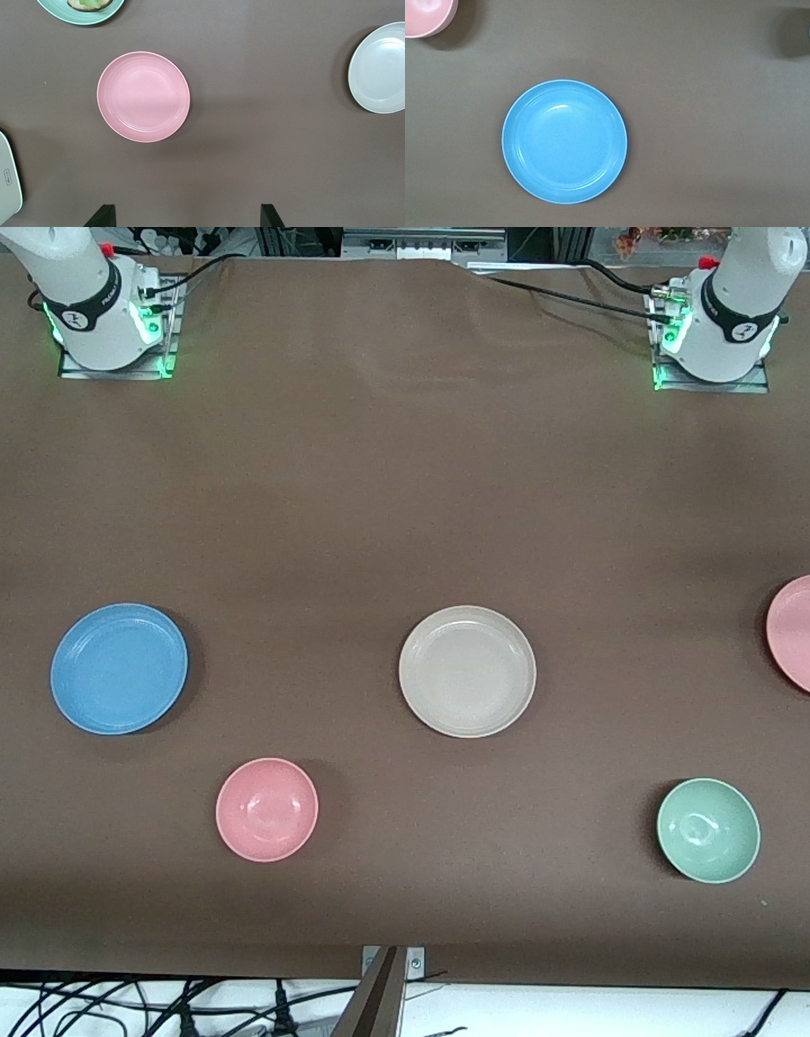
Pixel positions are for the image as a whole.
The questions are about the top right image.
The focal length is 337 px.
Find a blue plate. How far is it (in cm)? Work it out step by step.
Location: (563, 141)
Edges: (501, 142), (627, 142)
Apparent size = 627 − 501 = 126 px
Real size ≈ 20.2 cm
Distance from the camera = focal length × real size ÷ apparent size = 337 × 20.2 ÷ 126 = 54.0 cm
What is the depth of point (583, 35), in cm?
52.7
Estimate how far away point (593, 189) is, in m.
0.551
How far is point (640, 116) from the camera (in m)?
0.544
